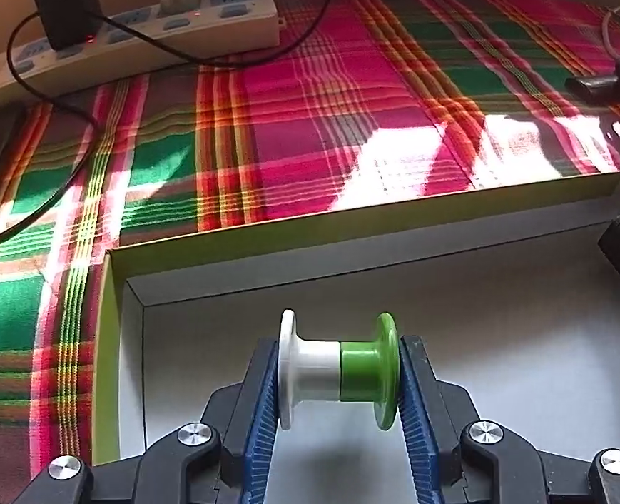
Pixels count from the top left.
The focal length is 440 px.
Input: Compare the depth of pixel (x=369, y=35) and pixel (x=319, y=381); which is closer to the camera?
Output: pixel (x=319, y=381)
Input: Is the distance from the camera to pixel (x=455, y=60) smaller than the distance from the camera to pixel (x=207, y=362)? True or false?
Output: false
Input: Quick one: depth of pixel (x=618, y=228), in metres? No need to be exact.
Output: 0.14
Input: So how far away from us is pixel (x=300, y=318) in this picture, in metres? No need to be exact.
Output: 0.16
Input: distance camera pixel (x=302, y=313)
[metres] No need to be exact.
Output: 0.16
